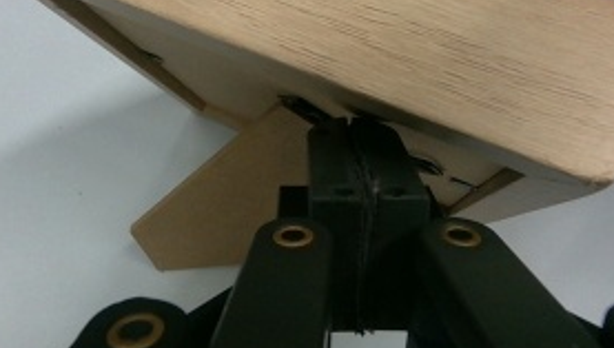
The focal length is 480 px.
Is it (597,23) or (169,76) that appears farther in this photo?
(169,76)

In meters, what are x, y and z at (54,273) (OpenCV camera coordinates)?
(-0.088, 0.035, 0.169)

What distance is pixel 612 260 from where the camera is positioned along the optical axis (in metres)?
0.176

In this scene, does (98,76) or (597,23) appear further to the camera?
(98,76)

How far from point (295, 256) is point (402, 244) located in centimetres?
1.8

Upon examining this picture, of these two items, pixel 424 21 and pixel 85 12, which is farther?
pixel 85 12

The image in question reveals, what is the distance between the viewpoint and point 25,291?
6.53 inches

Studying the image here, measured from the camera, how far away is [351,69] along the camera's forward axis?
6.8 centimetres

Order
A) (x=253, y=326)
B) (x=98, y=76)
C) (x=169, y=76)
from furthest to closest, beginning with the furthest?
(x=98, y=76), (x=169, y=76), (x=253, y=326)

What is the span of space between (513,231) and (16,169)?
19.4 cm

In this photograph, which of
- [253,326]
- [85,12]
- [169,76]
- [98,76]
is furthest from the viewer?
[98,76]

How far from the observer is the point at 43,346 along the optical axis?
0.516 ft

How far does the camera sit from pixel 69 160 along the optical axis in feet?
0.629

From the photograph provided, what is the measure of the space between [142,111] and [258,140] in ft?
0.328

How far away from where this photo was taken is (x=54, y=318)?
0.531 feet

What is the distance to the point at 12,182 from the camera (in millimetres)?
187

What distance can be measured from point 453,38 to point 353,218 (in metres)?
0.030

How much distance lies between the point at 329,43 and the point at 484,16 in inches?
0.88

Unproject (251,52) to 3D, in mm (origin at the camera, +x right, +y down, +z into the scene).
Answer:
(-8, -18, 70)

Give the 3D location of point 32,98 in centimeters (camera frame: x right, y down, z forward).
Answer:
(-12.0, -3.3, 20.7)

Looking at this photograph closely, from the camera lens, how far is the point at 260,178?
0.449 ft

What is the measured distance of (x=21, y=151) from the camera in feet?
0.634

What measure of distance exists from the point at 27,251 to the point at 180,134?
0.070 metres
